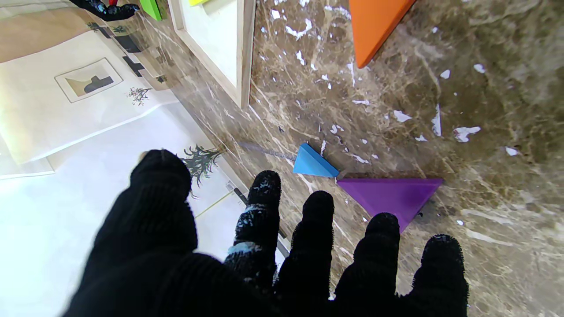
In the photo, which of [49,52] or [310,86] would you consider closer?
[310,86]

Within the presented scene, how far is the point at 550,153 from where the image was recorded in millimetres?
100

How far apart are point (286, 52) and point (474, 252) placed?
19.4 centimetres

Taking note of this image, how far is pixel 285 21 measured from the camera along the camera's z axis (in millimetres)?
177

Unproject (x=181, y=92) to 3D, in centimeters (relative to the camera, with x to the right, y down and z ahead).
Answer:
(-21.8, -14.7, 50.3)

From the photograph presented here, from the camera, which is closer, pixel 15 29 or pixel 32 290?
pixel 32 290

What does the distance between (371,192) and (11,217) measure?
0.571m

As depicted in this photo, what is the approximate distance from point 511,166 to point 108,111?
0.659 metres

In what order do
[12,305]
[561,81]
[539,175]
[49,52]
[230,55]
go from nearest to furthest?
[561,81]
[539,175]
[230,55]
[12,305]
[49,52]

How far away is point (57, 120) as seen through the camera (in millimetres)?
493

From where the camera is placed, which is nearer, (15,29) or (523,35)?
(523,35)

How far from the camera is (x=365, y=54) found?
132mm

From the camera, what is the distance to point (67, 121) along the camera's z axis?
0.497 metres

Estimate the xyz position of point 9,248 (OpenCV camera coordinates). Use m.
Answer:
(-0.443, 0.139, 0.377)

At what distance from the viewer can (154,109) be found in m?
0.550

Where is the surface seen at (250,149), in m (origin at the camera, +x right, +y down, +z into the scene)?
(-0.052, -0.020, 0.366)

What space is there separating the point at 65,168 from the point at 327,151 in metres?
0.514

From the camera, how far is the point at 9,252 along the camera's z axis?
375mm

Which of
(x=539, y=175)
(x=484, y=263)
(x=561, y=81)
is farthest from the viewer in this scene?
(x=484, y=263)

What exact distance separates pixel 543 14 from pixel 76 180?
2.022ft

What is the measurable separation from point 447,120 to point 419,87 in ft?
0.075

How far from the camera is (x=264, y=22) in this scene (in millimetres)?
196

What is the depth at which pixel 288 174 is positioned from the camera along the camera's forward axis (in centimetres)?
30.6
